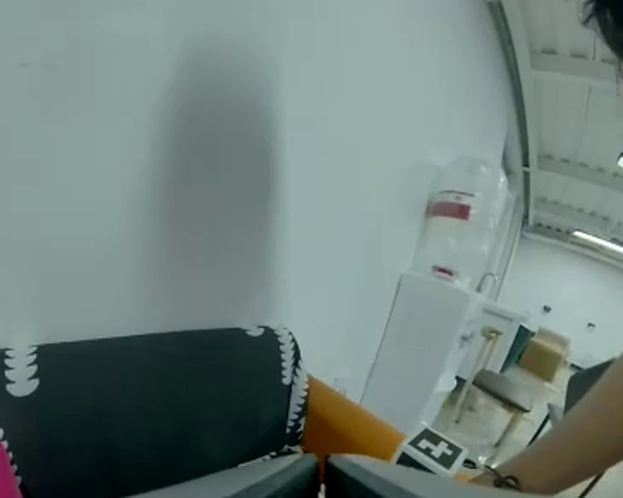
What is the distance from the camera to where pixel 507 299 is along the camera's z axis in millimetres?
4265

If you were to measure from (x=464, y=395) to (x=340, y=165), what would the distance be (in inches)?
53.22

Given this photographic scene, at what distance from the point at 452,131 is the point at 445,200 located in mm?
433

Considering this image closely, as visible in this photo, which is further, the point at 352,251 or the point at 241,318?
the point at 352,251

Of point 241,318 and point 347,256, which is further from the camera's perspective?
point 347,256

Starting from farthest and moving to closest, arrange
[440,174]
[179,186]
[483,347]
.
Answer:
[483,347], [440,174], [179,186]

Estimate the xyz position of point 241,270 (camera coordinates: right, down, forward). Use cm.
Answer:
(-14.1, 4.0, 51.4)

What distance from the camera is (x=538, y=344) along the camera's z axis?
2990 millimetres

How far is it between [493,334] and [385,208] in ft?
3.76

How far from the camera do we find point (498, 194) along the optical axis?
912mm

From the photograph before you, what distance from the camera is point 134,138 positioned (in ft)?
1.17

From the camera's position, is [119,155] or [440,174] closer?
[119,155]

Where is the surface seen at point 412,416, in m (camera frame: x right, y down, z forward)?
(0.426, 0.663, 0.857)

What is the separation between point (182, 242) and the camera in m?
0.43

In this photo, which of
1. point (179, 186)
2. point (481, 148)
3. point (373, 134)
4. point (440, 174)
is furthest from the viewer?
point (481, 148)

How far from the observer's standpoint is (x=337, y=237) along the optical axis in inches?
27.87

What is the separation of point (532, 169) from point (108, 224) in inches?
183.31

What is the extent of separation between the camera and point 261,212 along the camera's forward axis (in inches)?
20.98

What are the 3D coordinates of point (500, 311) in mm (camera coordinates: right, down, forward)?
(1465, 402, 1694)

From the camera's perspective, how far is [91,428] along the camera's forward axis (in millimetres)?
240

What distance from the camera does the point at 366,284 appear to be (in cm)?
85.1

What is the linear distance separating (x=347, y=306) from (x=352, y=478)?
746 millimetres

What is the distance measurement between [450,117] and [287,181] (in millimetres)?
994
